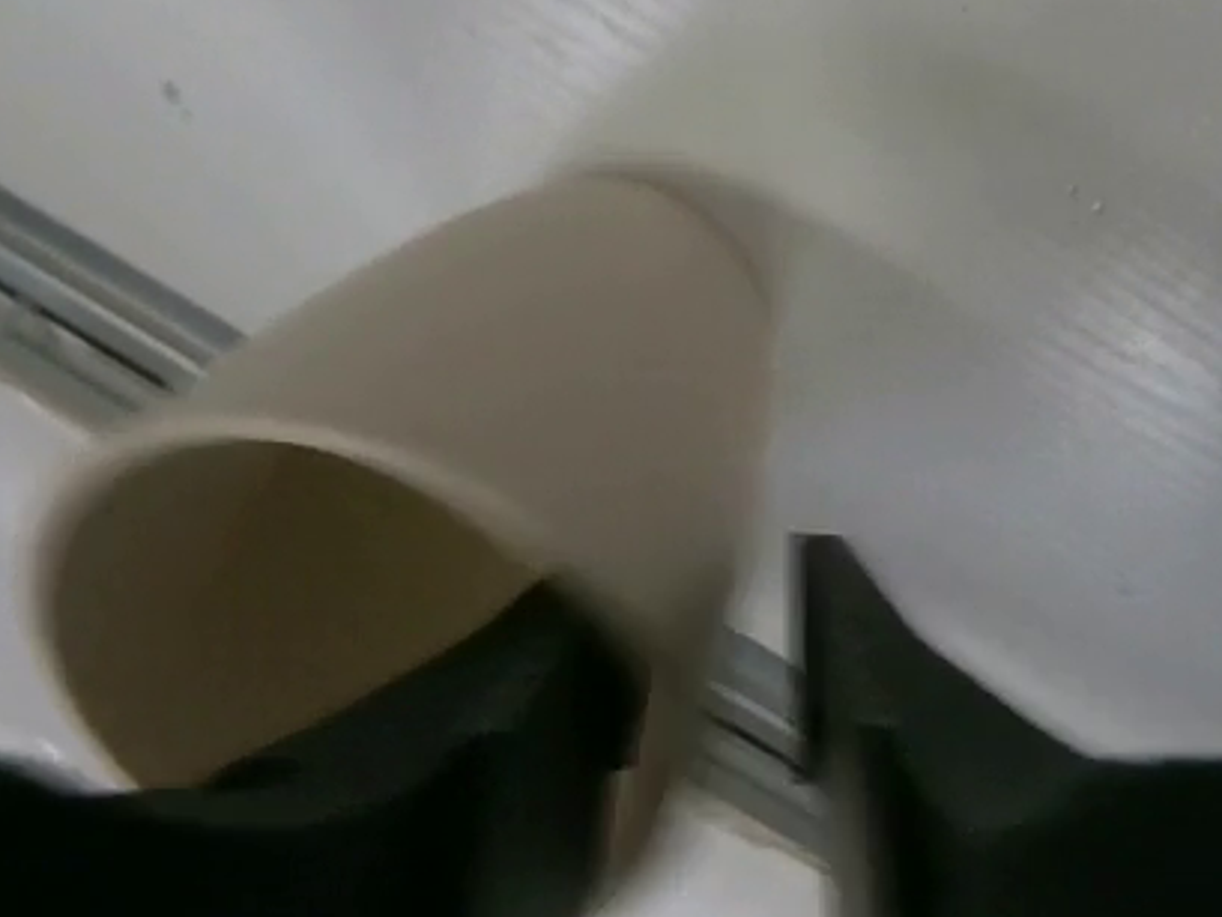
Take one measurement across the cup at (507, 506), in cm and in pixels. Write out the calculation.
Physical span ≈ 7.1 cm
Edge pixels: (122, 427), (737, 553)
Span in pixels = √((737 - 122)² + (553 - 427)²) = 628 px
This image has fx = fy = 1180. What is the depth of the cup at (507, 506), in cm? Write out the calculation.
Depth = focal length × physical span / span in pixels = 1180 × 7.1 / 628 = 13.3 cm
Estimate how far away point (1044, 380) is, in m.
0.200
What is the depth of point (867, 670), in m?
0.097
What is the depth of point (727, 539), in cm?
15.2
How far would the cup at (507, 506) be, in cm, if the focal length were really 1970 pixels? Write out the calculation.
Depth = focal length × physical span / span in pixels = 1970 × 7.1 / 628 = 22.3 cm
